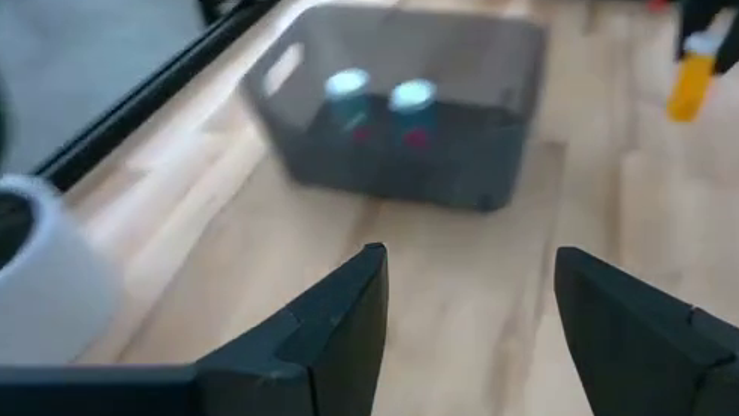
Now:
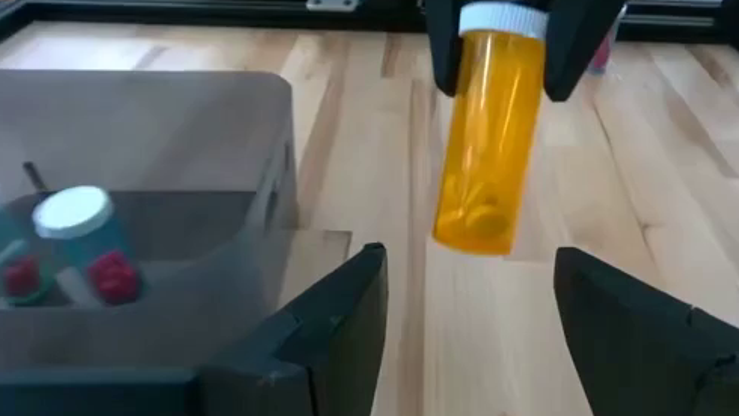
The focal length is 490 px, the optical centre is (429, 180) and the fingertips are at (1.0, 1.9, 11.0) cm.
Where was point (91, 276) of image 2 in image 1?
[405, 142]
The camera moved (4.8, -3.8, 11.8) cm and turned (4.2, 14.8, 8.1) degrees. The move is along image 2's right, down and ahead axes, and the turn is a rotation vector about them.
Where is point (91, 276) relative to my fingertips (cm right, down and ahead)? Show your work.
In image 1: (405, 142)
Lens distortion: small
Corrected for the turn = (405, 142) rotated by (-4.2, -14.8, -8.1) degrees = (271, 190)
Disparity in x = 271 - 91 = 180 px
Pixels from centre = 271 - 429 = -158 px
Depth = (focal length * move right - pixels from centre * move ahead) / disparity = (490 * 4.8 - (-158) * 11.8) / 180 = (2352 - (-1864.4)) / 180 = 4216.4 / 180 = 23.4 cm
Right of the camera ≈ -16.4 cm
Down from the camera ≈ 4.6 cm
From the fingertips = (right, down, depth) - fingertips = (-16.4, 4.6, 23.4) - (1.0, 1.9, 11.0) = (-17.4, 2.7, 12.4) cm
Between the fingers? no
